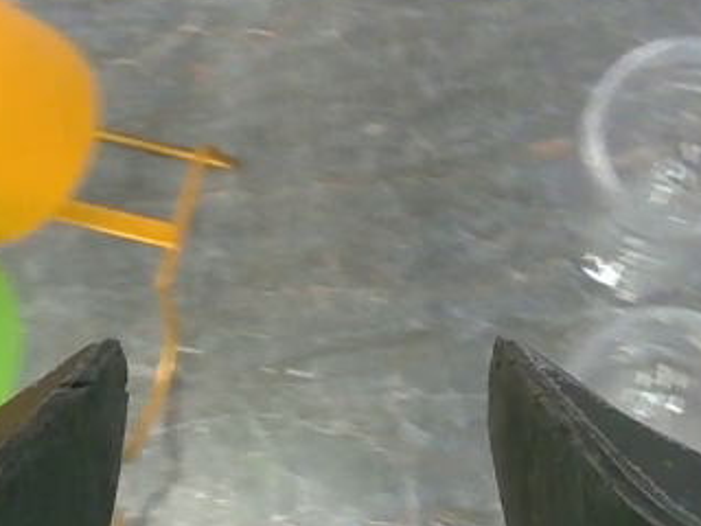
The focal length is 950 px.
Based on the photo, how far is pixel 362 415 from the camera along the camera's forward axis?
0.47 metres

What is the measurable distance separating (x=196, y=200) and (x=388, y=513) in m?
0.19

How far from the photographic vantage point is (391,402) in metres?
0.47

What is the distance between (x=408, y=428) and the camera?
0.46 m

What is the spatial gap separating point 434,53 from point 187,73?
13.7 cm

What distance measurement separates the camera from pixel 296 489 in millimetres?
467

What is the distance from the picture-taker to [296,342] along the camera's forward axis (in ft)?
1.57

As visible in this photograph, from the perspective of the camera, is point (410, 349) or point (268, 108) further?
point (268, 108)

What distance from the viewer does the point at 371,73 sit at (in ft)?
1.64

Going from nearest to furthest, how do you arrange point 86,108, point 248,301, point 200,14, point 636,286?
point 86,108 → point 636,286 → point 248,301 → point 200,14

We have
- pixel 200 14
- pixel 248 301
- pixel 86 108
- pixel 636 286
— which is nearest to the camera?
pixel 86 108

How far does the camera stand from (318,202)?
492 millimetres

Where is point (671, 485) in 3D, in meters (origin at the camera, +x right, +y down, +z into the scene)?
(0.030, 0.021, 0.090)

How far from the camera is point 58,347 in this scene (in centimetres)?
50.6

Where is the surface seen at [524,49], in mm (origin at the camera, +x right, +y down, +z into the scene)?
(88, -109, 485)

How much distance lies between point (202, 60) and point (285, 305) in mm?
147

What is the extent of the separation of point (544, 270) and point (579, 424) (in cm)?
36.4

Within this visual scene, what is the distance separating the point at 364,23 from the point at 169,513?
27.5cm

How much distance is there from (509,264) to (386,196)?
2.80 inches

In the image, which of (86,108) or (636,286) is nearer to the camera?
(86,108)

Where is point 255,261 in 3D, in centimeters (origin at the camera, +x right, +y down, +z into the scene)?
(-5.0, -0.1, 49.2)

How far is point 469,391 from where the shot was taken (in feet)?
1.51
